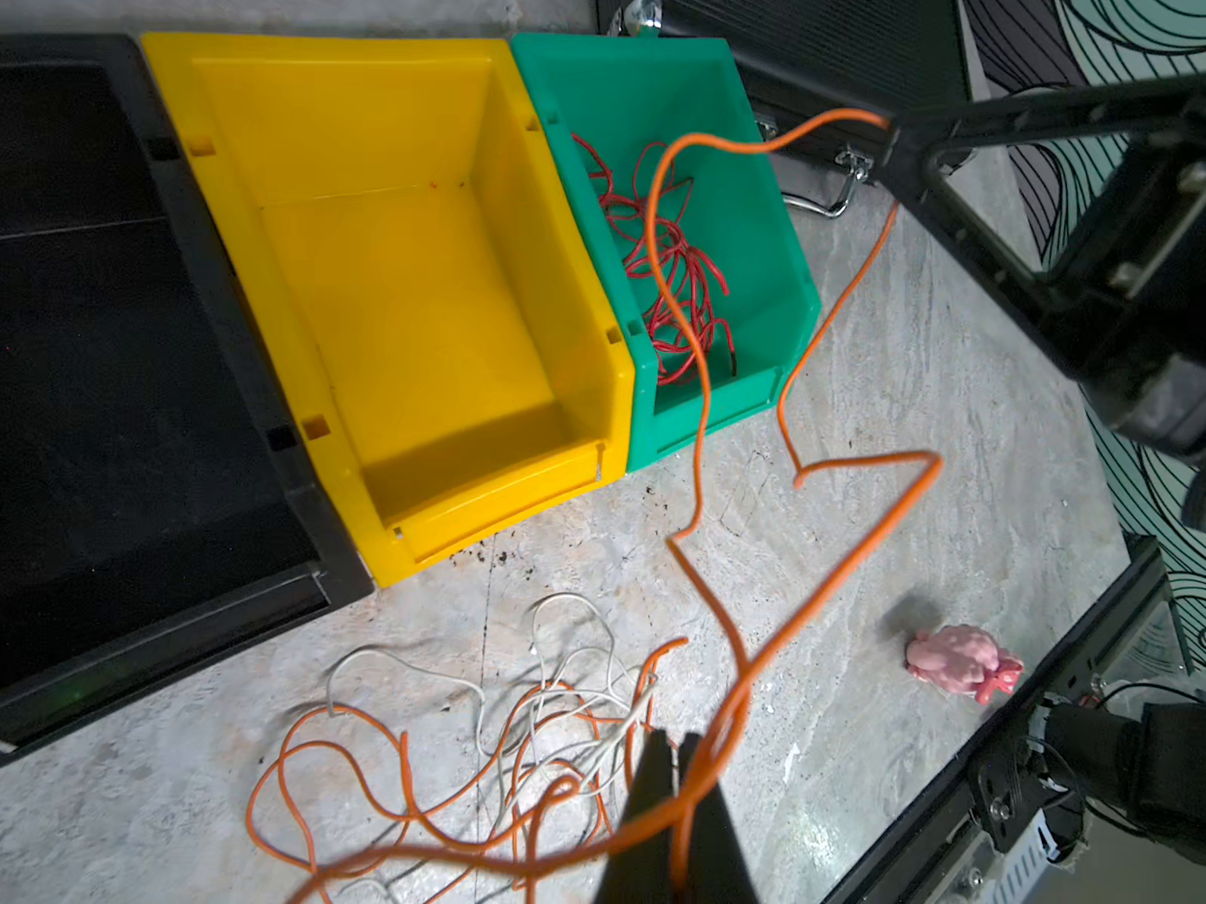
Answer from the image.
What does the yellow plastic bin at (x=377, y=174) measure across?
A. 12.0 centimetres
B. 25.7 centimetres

A. 12.0 centimetres

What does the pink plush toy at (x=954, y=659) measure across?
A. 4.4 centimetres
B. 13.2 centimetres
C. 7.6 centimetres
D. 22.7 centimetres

A. 4.4 centimetres

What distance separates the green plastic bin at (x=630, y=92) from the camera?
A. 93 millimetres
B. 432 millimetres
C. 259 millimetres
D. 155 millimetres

C. 259 millimetres

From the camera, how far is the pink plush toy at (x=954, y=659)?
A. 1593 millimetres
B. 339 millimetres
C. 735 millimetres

B. 339 millimetres

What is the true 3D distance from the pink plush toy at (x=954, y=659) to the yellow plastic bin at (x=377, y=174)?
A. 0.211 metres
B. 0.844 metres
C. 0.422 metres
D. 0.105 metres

C. 0.422 metres

